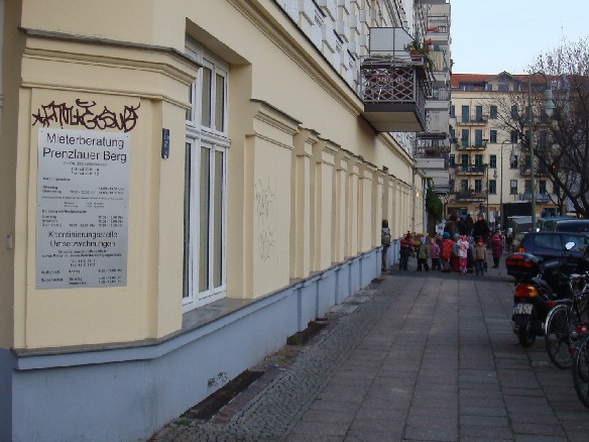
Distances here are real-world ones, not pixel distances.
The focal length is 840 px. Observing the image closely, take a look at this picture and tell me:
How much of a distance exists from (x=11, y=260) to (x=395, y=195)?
87.9 feet

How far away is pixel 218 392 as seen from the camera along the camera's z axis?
321 inches

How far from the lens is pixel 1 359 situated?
19.8ft

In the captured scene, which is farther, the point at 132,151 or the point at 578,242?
the point at 578,242

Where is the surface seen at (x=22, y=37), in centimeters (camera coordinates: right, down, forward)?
(-196, -132, 605)

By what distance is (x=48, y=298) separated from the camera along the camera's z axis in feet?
20.0

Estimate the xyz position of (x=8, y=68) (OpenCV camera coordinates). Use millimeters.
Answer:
(-2097, -1121, 6171)

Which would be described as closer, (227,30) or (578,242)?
(227,30)

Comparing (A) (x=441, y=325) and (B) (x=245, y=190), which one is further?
(A) (x=441, y=325)

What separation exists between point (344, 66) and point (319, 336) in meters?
7.22

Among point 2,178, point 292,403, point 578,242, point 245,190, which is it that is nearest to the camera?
point 2,178

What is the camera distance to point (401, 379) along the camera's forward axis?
9.25 m

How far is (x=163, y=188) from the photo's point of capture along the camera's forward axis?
6701mm

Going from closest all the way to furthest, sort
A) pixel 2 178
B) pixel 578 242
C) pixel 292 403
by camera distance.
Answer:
1. pixel 2 178
2. pixel 292 403
3. pixel 578 242

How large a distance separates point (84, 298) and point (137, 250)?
0.56 metres

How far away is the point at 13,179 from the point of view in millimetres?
6069

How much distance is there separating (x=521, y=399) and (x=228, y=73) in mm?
4733

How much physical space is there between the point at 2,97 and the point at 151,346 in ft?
7.10

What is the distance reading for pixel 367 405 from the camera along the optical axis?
796 cm

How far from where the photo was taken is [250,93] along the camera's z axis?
9.60 metres

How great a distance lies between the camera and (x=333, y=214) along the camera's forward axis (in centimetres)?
1705

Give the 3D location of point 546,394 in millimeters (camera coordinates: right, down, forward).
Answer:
(2582, 1775, 8647)

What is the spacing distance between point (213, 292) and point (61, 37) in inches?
147
